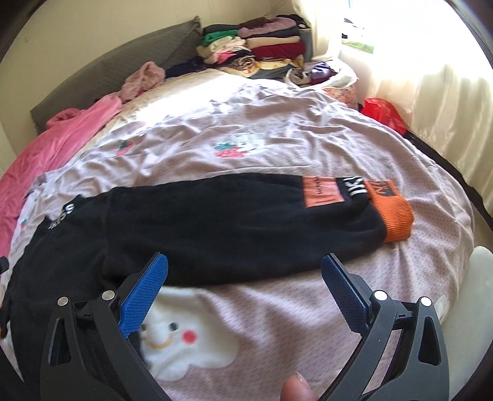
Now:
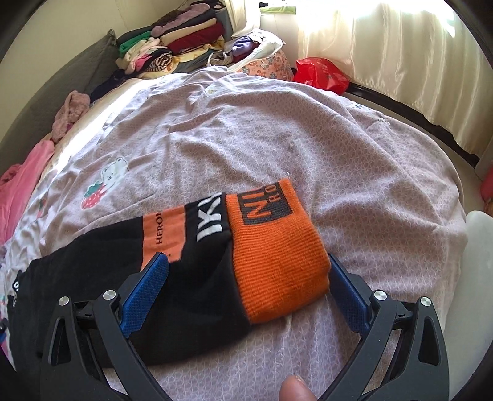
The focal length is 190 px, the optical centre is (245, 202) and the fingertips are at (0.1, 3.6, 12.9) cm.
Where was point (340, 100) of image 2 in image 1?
[413, 147]
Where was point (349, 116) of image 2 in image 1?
[418, 158]
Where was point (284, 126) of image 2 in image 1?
[383, 153]
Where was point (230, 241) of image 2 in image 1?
[369, 199]
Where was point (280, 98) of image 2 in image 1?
[381, 135]
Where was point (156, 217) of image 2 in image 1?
[315, 179]
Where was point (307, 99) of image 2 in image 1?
[398, 141]
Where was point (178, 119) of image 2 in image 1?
[306, 123]
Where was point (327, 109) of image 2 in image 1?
[409, 151]
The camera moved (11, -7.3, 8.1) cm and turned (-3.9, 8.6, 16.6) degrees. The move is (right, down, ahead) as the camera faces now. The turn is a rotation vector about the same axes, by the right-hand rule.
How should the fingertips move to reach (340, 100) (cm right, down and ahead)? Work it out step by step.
Same point in image 1: (413, 147)
Lens distortion: too large to triangulate
Estimated depth ≈ 16.7 cm
Right of the camera ≈ 10.5 cm
Down from the camera ≈ -11.2 cm
From the fingertips = (right, down, depth) - fingertips = (10.5, -11.2, 16.7) - (0.1, 3.6, 12.9) = (10.4, -14.8, 3.8) cm
Between the fingers? no
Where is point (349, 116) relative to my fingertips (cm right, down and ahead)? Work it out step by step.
Same point in image 1: (418, 158)
Lens distortion: too large to triangulate
Estimated depth ≈ 14.3 cm
Right of the camera ≈ 9.7 cm
Down from the camera ≈ -8.0 cm
From the fingertips = (right, down, depth) - fingertips = (9.7, -8.0, 14.3) - (0.1, 3.6, 12.9) = (9.6, -11.6, 1.4) cm
Between the fingers? no
